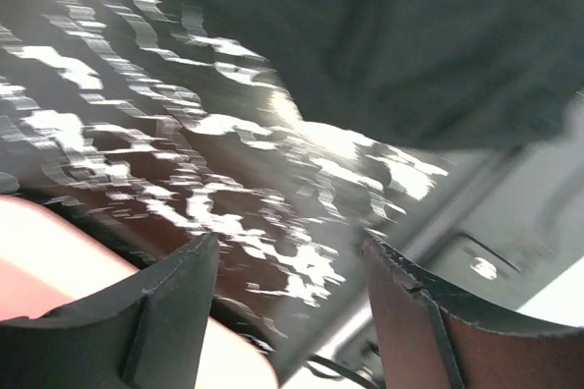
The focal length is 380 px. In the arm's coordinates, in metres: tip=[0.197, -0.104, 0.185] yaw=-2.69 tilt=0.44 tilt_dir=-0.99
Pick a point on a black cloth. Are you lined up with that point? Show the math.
Black cloth: at (406, 51)
Where the gripper would land: (306, 125)
Gap right in the image ≈ 0.067 m
Gap up in the image ≈ 0.060 m
Image right, in the arm's axes = (cos(yaw), sin(yaw)) = (cos(-2.69), sin(-2.69)) = (-0.900, -0.436)
Image up, in the arm's axes = (-sin(yaw), cos(yaw)) = (0.436, -0.900)
Move = gap right · image right + gap up · image up = 0.067 · (-0.900, -0.436) + 0.060 · (0.436, -0.900) = (-0.034, -0.083) m
New position = tip + move = (0.197, -0.104) + (-0.034, -0.083) = (0.163, -0.187) m
Length of the move = √((-0.034)² + (-0.083)²) = 0.090 m
Lined up (within 0.02 m)? 0.090 ≥ 0.02, so no
